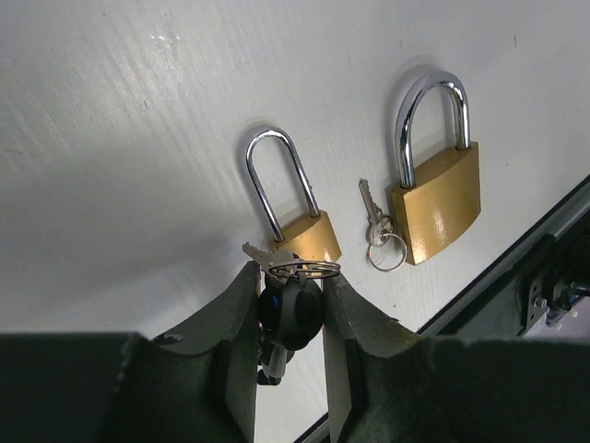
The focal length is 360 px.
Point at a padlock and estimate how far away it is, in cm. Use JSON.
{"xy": [437, 203], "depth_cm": 20.1}
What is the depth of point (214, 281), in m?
0.153
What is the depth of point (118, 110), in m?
0.113
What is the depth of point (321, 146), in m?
0.162
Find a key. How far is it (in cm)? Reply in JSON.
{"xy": [382, 223], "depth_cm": 20.0}
